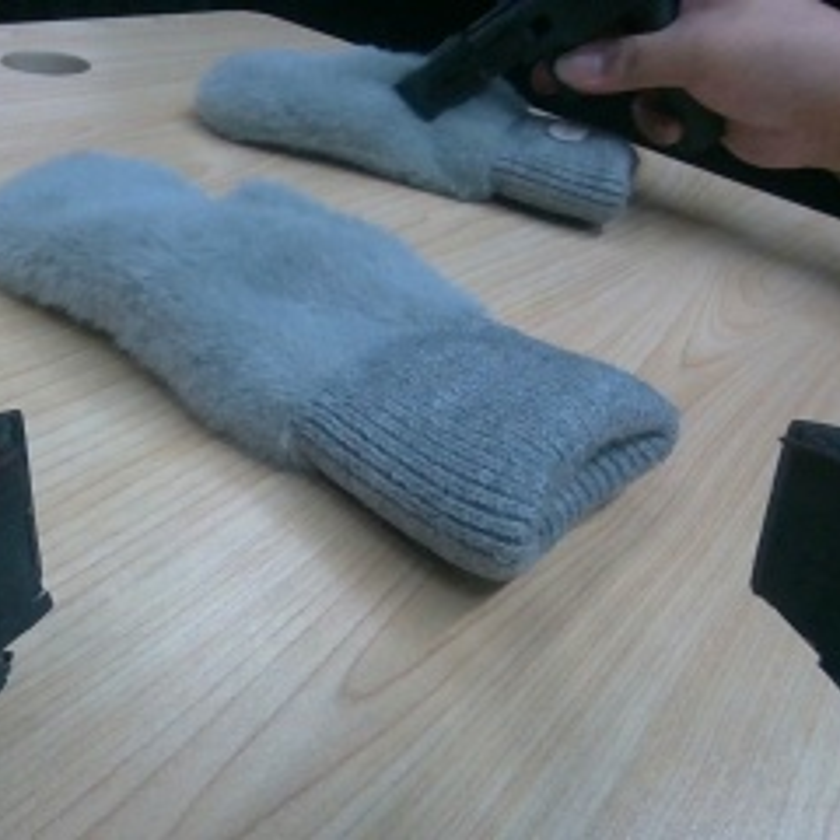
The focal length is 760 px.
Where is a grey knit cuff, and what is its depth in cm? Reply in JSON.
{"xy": [481, 432], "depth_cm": 16.8}
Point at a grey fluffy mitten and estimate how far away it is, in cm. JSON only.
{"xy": [316, 344], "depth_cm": 20.3}
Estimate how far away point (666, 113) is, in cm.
34.5
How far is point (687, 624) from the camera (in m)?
0.174
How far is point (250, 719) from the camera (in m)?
0.141
